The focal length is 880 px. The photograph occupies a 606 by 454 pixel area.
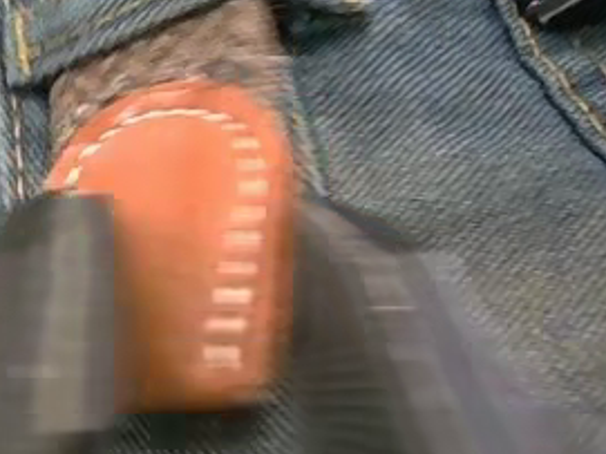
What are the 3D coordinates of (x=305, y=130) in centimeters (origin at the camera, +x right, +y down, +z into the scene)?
(0.0, -1.2, 11.4)

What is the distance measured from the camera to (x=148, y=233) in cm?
9.5

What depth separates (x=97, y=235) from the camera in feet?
0.269

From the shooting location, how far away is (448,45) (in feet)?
0.404

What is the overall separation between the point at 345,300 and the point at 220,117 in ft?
0.098

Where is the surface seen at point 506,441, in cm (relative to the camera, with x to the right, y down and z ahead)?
(1.4, 1.5, 6.6)

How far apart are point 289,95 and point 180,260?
0.029 metres

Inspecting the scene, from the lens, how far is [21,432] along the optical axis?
2.34 inches

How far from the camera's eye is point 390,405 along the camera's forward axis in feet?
0.231

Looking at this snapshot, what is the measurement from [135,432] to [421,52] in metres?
0.063

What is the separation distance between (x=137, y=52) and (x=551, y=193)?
0.180ft

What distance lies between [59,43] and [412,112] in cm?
4.8

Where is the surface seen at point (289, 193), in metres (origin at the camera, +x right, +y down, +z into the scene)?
(-0.002, -0.004, 0.097)

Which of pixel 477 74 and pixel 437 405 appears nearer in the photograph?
pixel 437 405

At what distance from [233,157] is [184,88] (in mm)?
13

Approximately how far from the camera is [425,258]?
8.3 centimetres

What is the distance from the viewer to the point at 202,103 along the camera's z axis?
0.101 meters

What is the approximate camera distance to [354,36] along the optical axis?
12.2cm

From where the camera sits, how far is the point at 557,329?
108mm
